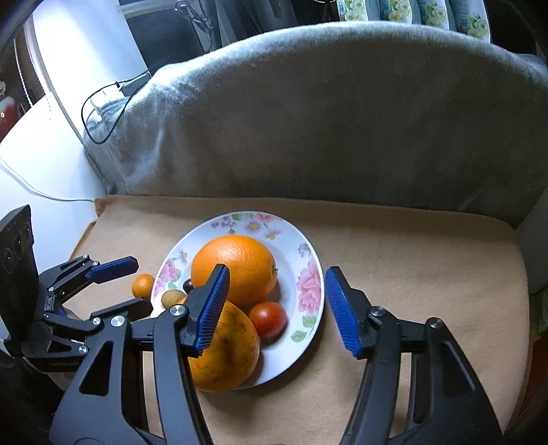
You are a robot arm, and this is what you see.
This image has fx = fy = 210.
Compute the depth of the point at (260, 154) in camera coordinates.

Somewhere near 20.1 cm.

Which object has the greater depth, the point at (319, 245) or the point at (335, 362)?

The point at (319, 245), it's more distant.

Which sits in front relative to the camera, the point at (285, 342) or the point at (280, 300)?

The point at (285, 342) is nearer the lens.

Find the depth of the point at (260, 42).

12.2 cm.

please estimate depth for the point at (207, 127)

Roughly 18.8 cm.

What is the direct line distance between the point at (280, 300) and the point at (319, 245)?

Just about 6.6 cm.

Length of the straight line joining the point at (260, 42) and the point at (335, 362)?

Somewhere around 25.7 cm.

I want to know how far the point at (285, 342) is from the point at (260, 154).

My estimate is 16.9 cm.

